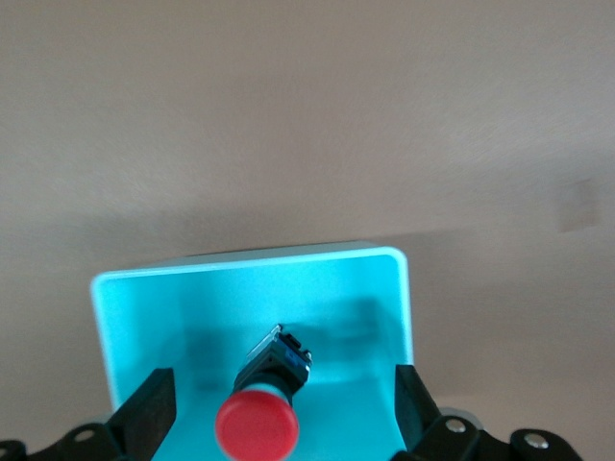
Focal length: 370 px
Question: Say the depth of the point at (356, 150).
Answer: about 8.9 inches

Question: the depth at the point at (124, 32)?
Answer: about 8.7 inches

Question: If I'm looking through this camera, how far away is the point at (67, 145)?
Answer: about 9.1 inches

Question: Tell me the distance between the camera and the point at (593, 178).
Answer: about 8.8 inches

